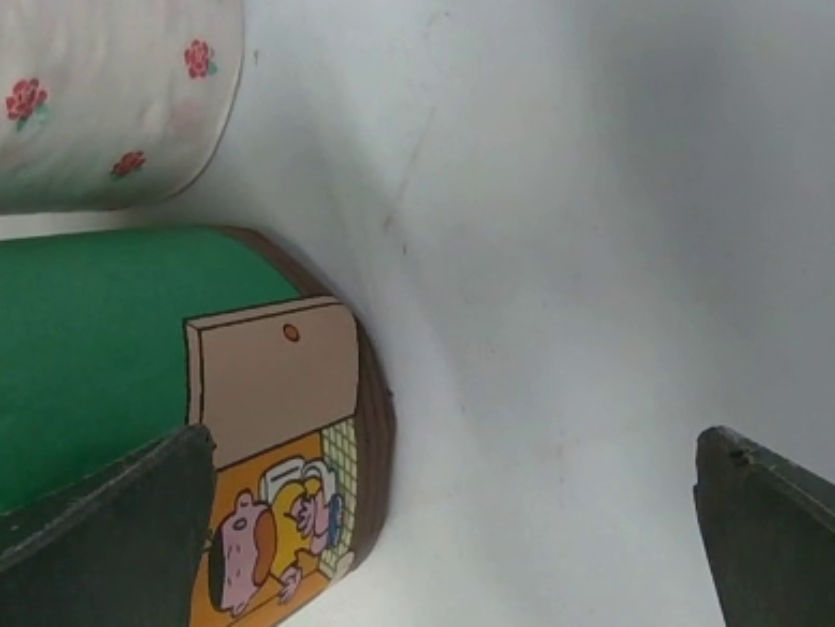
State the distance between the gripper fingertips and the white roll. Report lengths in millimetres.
About 117 millimetres
